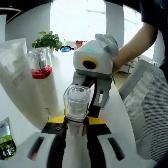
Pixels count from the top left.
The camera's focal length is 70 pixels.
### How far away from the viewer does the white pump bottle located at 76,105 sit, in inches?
Depth: 3.5 in.

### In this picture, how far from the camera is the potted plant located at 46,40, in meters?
I'd say 0.662 m.

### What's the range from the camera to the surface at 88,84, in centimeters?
Approximately 17.9 cm.

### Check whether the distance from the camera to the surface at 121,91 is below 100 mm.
No.

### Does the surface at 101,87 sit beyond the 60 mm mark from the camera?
Yes.

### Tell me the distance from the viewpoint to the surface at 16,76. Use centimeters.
Close to 5.5 cm.

